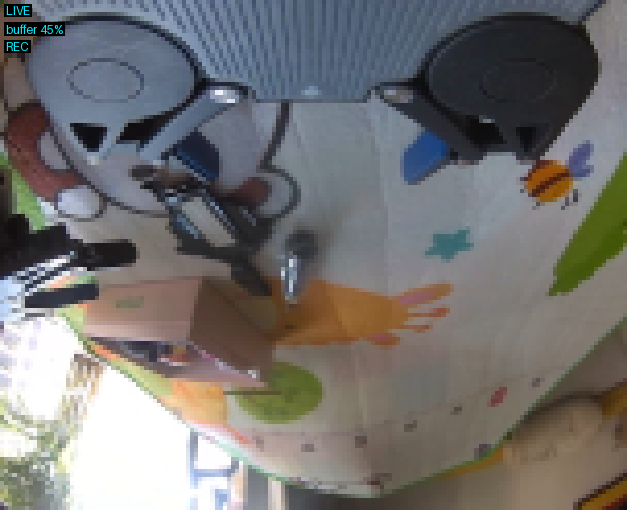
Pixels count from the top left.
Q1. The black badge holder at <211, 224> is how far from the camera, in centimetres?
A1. 20.8cm

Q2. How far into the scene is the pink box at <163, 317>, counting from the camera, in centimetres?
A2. 25.5cm

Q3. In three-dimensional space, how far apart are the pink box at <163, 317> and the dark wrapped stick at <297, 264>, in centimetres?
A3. 14.6cm

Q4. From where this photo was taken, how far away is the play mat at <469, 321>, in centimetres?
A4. 36.1cm

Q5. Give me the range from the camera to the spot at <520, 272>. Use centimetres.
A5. 26.6cm

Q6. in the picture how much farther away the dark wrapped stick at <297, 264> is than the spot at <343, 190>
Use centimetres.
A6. 4.4cm

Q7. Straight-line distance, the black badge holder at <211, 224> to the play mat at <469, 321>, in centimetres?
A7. 35.2cm

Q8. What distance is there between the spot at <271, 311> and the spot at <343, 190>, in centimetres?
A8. 19.9cm

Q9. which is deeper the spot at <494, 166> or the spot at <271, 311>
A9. the spot at <271, 311>

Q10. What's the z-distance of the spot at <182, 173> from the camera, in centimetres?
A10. 17.6cm

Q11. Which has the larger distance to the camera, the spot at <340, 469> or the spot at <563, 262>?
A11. the spot at <340, 469>

